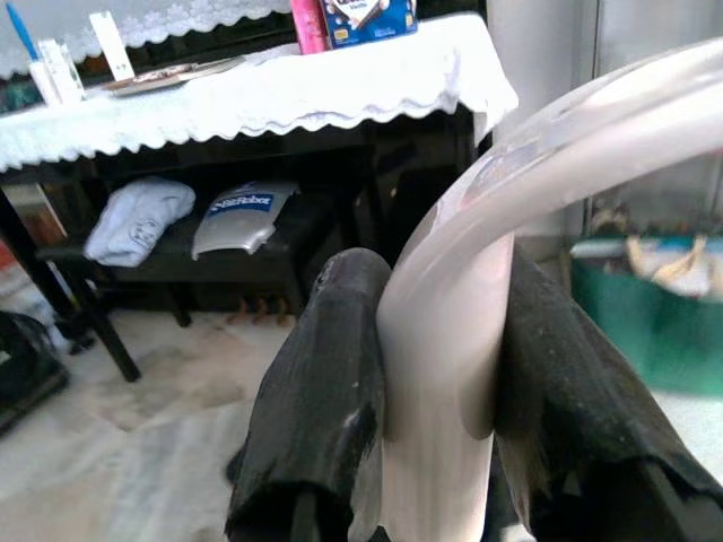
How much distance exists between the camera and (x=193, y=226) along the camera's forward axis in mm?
971

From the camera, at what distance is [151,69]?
42.71 inches

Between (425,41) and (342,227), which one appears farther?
(342,227)

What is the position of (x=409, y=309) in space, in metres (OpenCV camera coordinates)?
(0.006, 0.007, 0.064)

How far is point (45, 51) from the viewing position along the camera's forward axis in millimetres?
916

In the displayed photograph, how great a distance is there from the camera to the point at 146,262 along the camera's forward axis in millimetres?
927

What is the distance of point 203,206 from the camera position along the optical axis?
1.037 meters

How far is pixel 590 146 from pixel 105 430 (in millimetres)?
1339

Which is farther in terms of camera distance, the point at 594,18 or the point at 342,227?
the point at 342,227

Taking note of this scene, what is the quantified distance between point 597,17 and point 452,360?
993 mm

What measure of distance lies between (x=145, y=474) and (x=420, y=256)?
1.146 metres

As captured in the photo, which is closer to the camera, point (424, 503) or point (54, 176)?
point (424, 503)

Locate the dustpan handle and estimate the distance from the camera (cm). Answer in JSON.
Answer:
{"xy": [453, 374], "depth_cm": 6.8}

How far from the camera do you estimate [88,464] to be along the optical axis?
3.400 ft

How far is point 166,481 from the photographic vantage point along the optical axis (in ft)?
3.143

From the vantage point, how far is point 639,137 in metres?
0.059

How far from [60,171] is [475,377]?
3.772 ft

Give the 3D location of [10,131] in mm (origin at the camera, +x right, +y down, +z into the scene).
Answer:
(-757, -276, 957)
